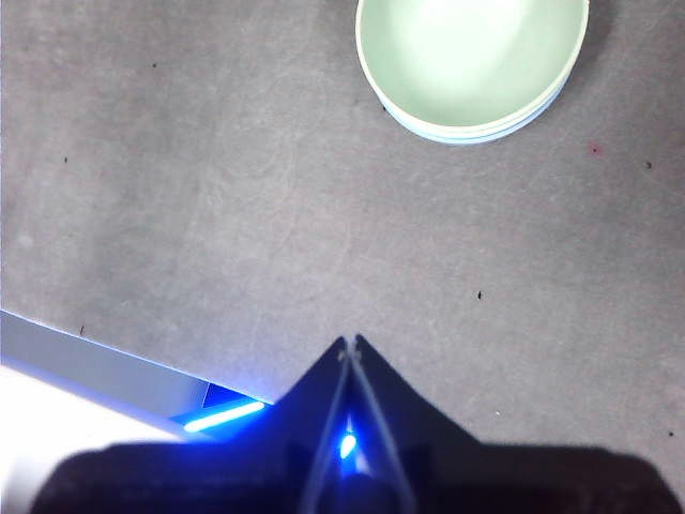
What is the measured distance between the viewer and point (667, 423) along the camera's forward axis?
0.331m

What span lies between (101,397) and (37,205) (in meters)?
0.190

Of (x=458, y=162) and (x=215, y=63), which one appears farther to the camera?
(x=215, y=63)

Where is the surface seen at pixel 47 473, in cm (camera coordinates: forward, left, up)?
(44.3, 27.8, -20.1)

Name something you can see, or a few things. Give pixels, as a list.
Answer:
- blue light [225, 416]

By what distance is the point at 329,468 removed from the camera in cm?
9.4

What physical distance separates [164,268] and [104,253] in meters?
0.062

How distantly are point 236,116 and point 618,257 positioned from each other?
0.321 meters

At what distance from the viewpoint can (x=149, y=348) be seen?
16.63 inches

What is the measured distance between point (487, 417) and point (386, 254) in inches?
5.61

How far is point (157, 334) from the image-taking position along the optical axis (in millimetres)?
422

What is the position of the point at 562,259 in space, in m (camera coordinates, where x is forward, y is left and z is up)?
(0.352, -0.154, -0.003)

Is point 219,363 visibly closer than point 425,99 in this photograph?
No

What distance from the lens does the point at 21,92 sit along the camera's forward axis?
0.468 m

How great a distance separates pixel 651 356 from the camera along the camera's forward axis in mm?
336

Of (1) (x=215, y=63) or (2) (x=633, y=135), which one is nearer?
(2) (x=633, y=135)

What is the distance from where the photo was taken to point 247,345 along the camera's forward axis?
403 mm

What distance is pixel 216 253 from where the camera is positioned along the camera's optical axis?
16.30 inches
